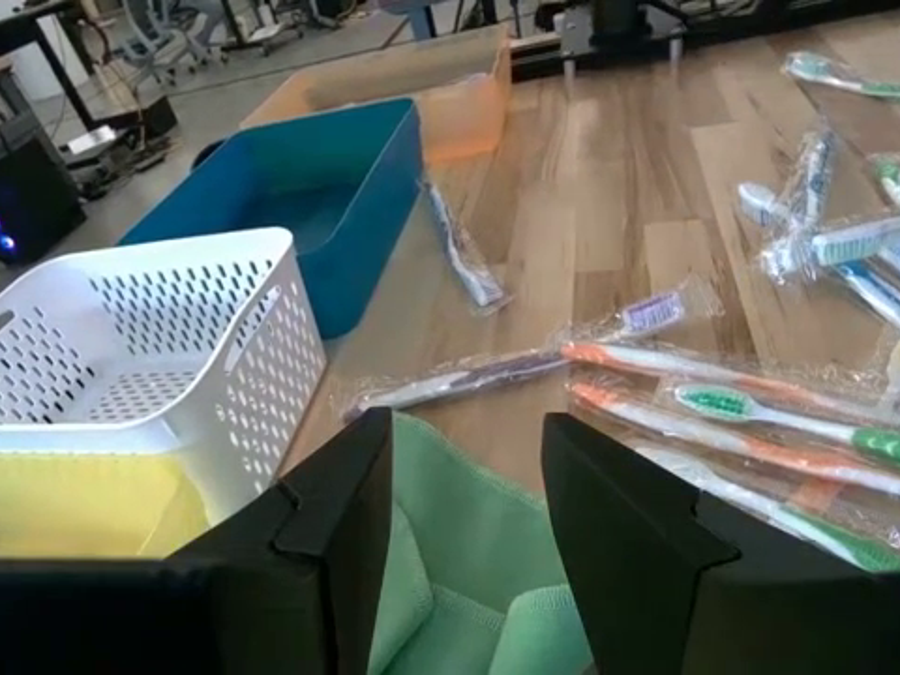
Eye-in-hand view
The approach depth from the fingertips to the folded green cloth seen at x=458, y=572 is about 98 mm.
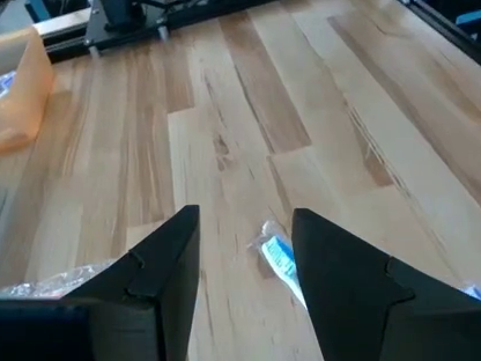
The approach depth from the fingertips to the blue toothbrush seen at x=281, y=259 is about 119 mm.
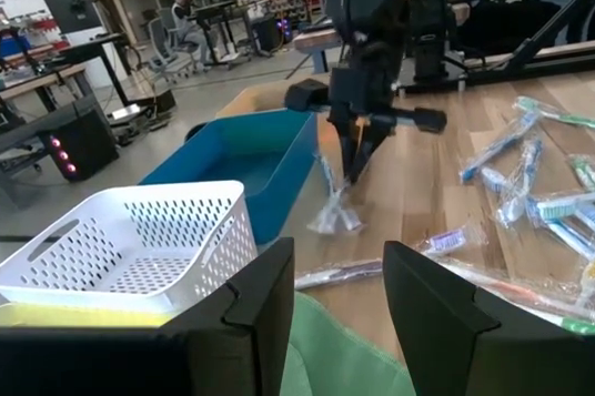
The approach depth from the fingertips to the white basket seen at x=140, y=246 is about 284 mm.
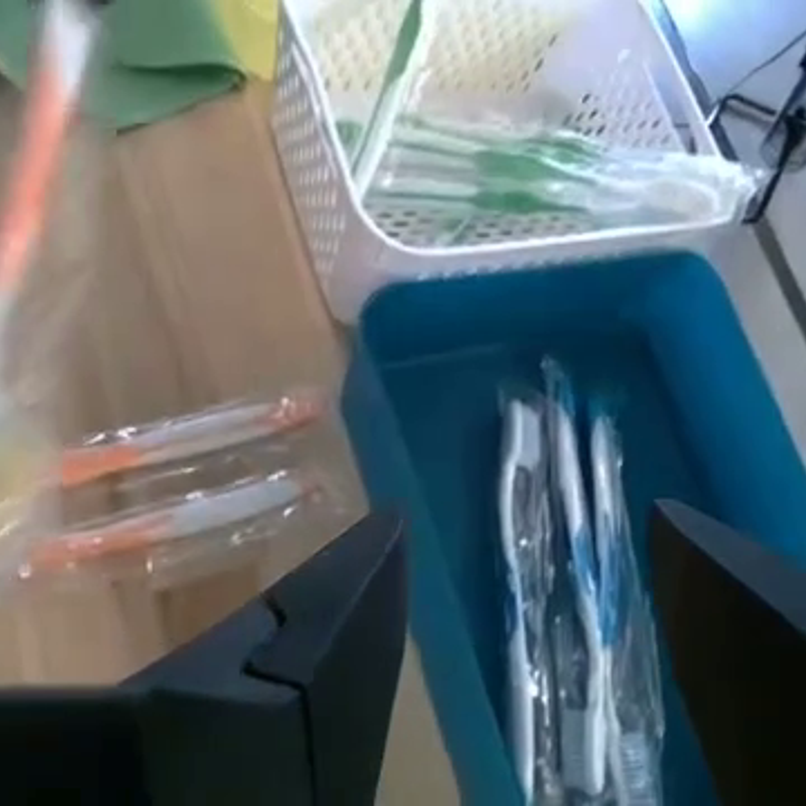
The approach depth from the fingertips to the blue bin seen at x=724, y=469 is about 233 mm.
